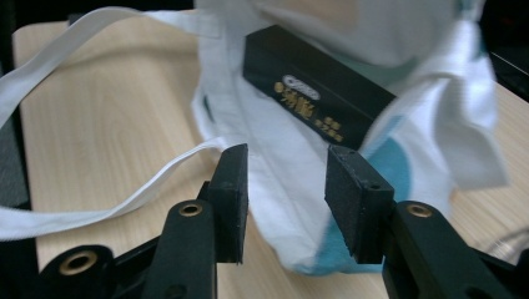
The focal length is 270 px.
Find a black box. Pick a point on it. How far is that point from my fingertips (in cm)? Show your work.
Where the fingertips would meet: at (285, 170), depth ≈ 11.2 cm
Black box: at (326, 94), depth ≈ 23.9 cm
Forward = object depth - fingertip depth = 23.9 - 11.2 = 12.7 cm
Right of the fingertips ≈ 4.6 cm
Down from the fingertips ≈ -5.8 cm
Distance = √(forward² + right² + down²) = √(12.7² + 4.6² + (-5.8)²) = 14.7 cm
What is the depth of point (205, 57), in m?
0.292
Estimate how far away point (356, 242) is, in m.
0.079
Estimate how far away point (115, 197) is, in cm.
20.8
